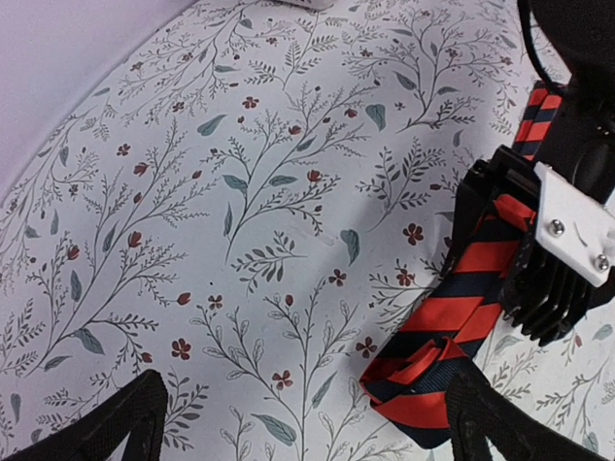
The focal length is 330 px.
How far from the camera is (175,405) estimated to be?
209mm

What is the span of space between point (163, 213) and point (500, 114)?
34.3 centimetres

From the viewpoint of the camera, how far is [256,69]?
330 mm

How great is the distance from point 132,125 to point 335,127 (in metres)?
0.219

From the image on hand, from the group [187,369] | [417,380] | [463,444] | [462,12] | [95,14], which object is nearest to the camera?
[463,444]

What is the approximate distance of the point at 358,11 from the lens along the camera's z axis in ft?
1.206

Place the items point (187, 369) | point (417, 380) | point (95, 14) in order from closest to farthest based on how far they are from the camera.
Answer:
point (417, 380)
point (187, 369)
point (95, 14)

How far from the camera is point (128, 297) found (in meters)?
0.243

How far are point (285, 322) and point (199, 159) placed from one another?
0.166 m

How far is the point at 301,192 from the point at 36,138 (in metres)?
0.369

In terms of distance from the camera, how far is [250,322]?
0.231 metres

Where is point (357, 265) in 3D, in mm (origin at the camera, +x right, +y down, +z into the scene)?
(37, 26, 242)

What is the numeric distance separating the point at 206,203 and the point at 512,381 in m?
0.284

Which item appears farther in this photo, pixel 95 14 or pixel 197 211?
pixel 95 14

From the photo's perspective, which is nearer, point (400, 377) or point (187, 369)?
point (400, 377)

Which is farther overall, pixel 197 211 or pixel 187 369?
pixel 197 211

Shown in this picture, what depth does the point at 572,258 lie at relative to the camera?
0.311ft

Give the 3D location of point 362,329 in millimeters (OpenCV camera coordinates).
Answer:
(39, 70, 224)

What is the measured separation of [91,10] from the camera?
0.299 meters

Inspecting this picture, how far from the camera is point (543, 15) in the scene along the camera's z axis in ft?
0.282

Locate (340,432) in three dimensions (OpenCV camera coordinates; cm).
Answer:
(2.3, 13.8, 19.7)

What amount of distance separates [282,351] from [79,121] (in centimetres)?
36.2

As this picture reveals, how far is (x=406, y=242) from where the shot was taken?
24.6cm
